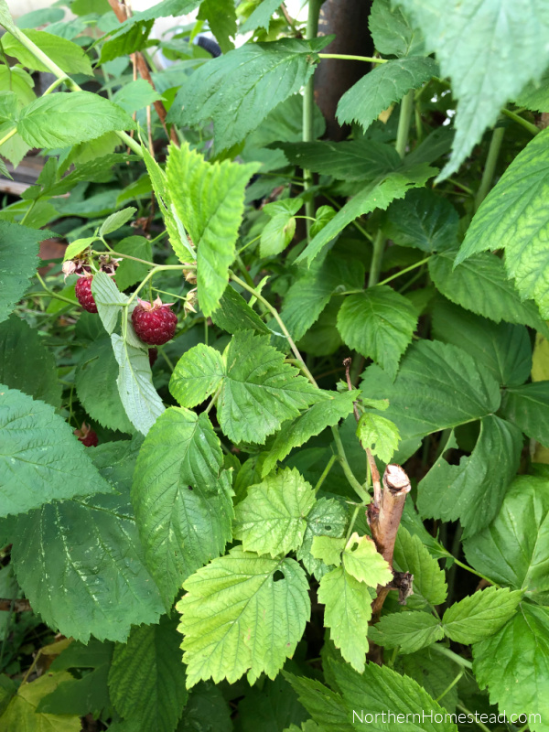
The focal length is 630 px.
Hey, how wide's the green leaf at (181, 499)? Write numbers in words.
Four centimetres
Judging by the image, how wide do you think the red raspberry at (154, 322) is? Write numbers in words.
Two centimetres
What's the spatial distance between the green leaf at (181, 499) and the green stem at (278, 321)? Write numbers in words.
Nine centimetres
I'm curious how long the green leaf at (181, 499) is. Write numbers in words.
Eight centimetres
